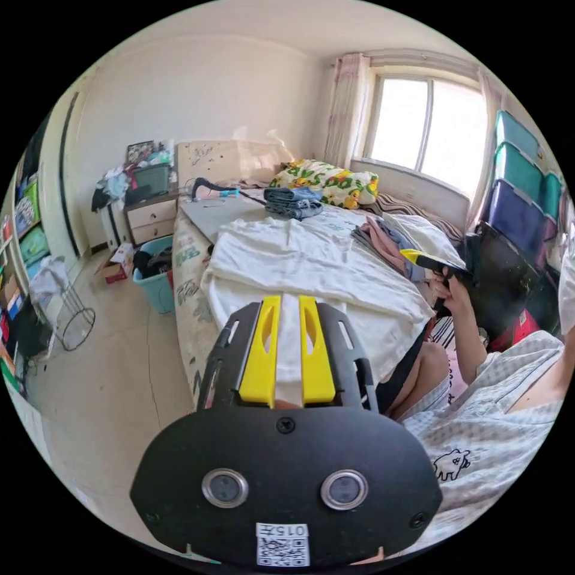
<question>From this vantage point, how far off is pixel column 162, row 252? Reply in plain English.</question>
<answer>1.168 meters or so.</answer>
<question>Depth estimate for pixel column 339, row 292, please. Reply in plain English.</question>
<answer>0.401 meters or so.</answer>
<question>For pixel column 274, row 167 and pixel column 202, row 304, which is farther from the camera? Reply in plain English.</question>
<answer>That would be pixel column 274, row 167.</answer>
